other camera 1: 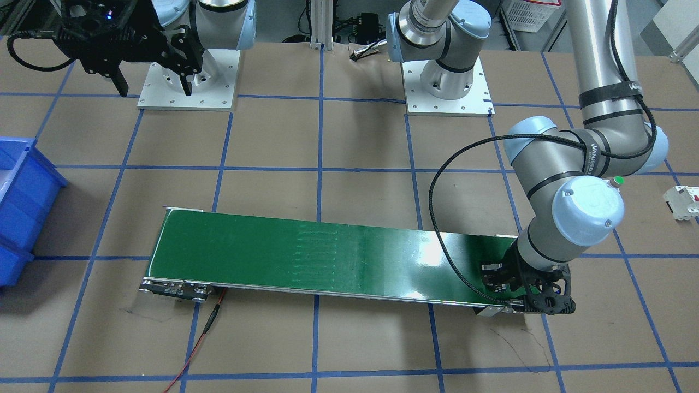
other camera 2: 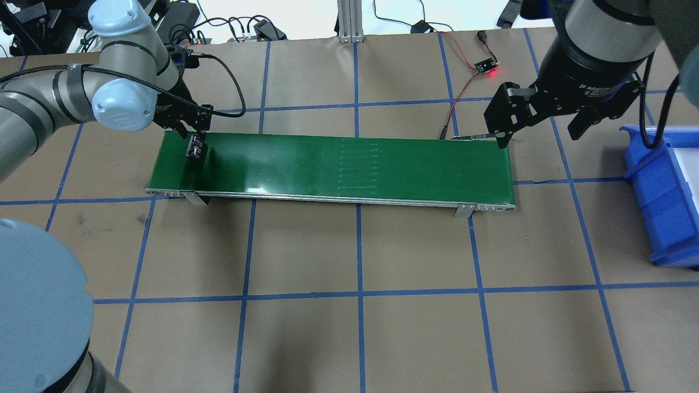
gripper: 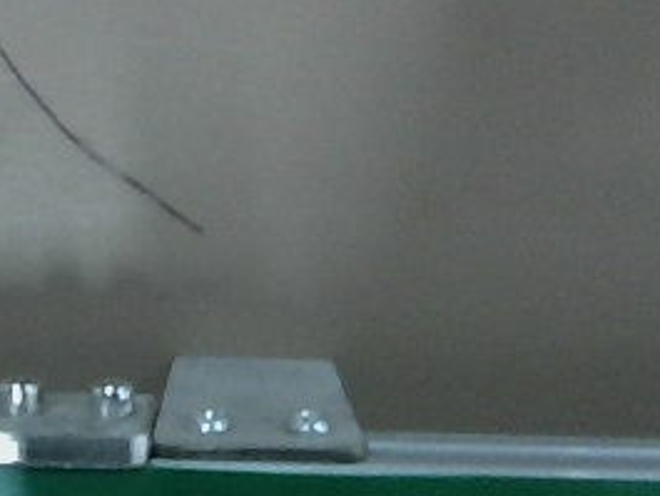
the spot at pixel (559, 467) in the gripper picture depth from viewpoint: 0.183 meters
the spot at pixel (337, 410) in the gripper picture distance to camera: 0.202 meters
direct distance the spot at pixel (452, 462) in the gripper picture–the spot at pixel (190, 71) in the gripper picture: 0.103 meters
